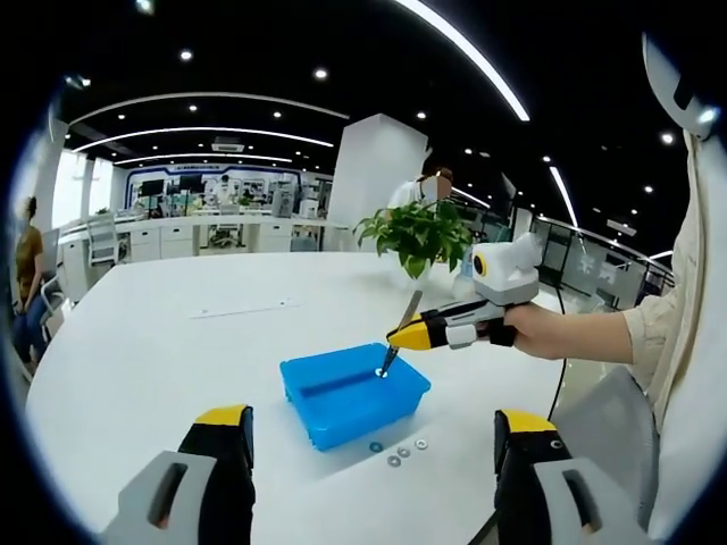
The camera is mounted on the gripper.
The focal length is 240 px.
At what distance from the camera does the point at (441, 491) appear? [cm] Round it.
Around 19 cm.
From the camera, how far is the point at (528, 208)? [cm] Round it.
Close to 446 cm.
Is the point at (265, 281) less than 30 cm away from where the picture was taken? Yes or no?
No.
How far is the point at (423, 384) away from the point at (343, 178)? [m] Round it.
About 3.32 m.
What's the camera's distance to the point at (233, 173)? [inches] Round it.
The depth is 177 in.
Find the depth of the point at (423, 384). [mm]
About 302 mm.
